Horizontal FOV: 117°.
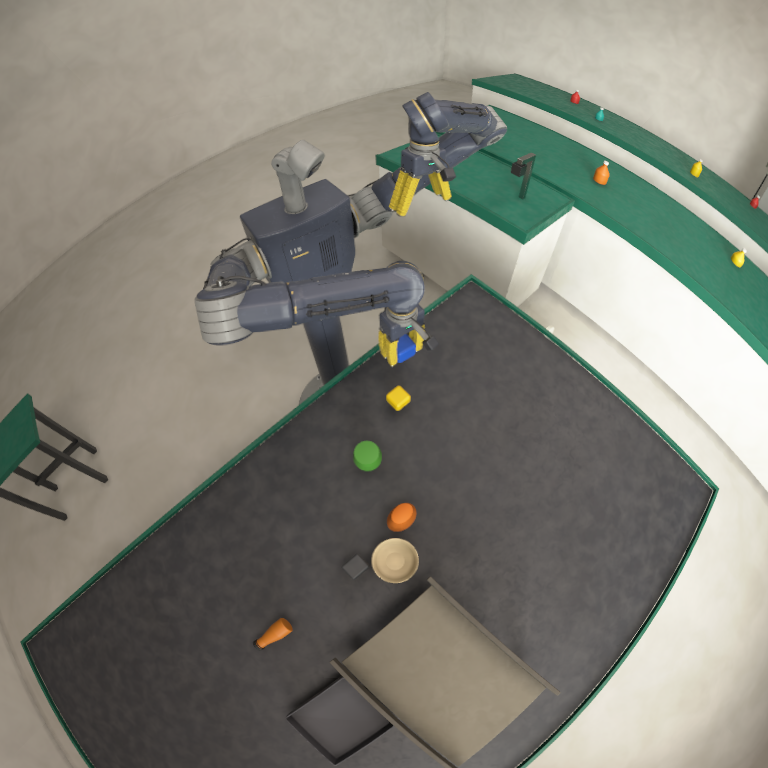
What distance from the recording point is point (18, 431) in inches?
53.21

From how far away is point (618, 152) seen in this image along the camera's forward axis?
258.0 centimetres

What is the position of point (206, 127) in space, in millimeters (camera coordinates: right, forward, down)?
(-2245, 3620, -3244)

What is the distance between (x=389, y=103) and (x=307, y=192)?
5.165 m

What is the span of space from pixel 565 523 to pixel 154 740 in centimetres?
151.0

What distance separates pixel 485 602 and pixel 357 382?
0.802 m

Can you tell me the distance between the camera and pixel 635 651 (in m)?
1.389

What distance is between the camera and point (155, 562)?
95.7cm

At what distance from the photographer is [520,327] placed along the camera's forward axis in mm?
1356

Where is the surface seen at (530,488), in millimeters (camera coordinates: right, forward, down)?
(448, 1062, 319)

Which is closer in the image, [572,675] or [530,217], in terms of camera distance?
[572,675]

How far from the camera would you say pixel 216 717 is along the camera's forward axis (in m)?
0.721

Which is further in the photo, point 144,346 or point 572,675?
point 144,346

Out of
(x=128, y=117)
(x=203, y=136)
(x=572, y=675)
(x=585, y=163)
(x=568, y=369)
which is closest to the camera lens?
(x=572, y=675)

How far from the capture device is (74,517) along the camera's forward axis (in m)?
1.822

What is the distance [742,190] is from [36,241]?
8947 millimetres

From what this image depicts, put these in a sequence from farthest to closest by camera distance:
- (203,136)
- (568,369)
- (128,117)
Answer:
(203,136) > (128,117) > (568,369)

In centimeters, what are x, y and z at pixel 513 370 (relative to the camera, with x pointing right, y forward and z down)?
(45.3, 126.5, -4.7)

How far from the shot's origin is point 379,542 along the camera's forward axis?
100.4 cm

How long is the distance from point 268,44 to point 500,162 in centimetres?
381.9

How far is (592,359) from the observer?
2.310 metres

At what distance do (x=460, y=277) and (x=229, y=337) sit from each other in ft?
6.504
